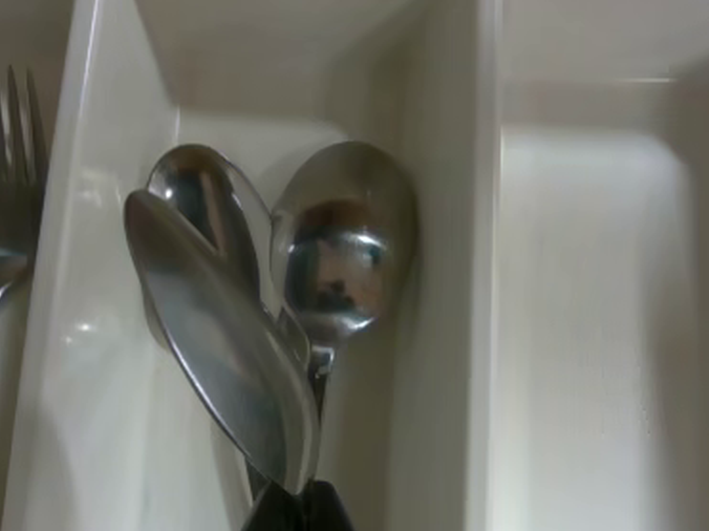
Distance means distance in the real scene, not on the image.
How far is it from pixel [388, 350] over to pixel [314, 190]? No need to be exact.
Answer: About 5cm
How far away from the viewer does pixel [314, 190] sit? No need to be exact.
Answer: About 19cm
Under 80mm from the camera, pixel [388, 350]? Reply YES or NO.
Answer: NO
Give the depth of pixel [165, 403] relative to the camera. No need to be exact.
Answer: About 18cm
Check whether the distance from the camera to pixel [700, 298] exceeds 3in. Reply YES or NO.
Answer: YES
